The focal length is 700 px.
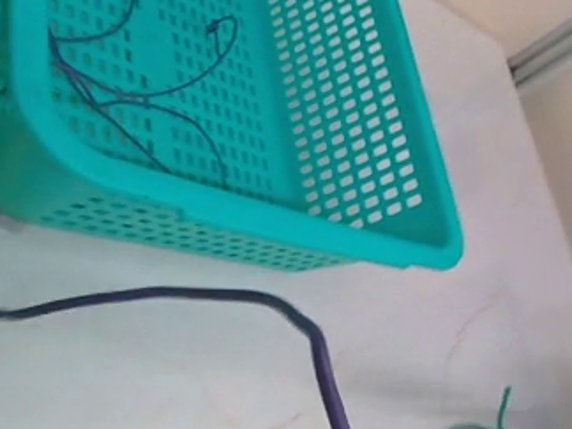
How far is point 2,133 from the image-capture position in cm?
29.4

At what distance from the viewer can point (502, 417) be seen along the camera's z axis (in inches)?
20.79

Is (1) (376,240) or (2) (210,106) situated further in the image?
(2) (210,106)

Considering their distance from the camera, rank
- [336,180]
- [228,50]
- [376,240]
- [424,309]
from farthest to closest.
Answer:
[424,309]
[228,50]
[336,180]
[376,240]

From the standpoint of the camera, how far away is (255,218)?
283 millimetres

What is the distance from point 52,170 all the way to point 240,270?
0.168 m

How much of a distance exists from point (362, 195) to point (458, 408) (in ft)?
0.600

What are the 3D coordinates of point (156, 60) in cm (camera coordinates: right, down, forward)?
(-7.8, -9.3, 43.8)

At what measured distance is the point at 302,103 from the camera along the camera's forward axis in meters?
0.485

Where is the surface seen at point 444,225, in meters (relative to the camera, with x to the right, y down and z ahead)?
(0.092, 0.006, 0.395)

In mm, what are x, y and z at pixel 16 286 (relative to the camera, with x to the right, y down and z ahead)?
(-120, 33, 323)

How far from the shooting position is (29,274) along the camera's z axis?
12.96 inches

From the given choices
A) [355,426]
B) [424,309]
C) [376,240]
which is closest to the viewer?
[376,240]

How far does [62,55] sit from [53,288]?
131 millimetres

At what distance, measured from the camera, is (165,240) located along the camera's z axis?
1.178ft

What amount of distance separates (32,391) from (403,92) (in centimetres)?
27.4

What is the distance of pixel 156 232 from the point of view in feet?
1.102

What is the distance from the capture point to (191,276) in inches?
15.31

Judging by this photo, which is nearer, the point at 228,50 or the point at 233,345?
the point at 233,345

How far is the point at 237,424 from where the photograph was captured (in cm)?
36.5

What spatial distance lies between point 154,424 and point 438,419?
224 millimetres

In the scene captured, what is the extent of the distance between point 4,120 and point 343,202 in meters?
0.215

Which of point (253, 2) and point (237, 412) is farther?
point (253, 2)
